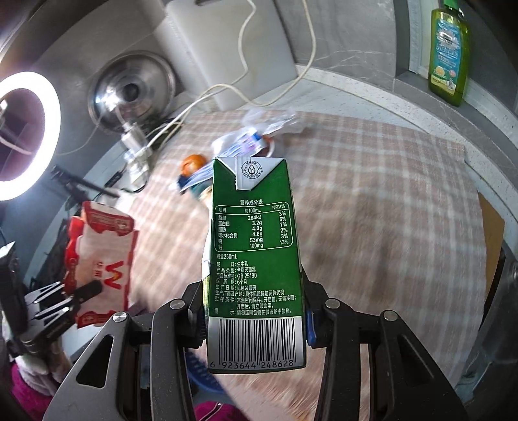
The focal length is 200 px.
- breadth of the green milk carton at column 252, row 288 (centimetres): 4
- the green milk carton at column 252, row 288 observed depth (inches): 3
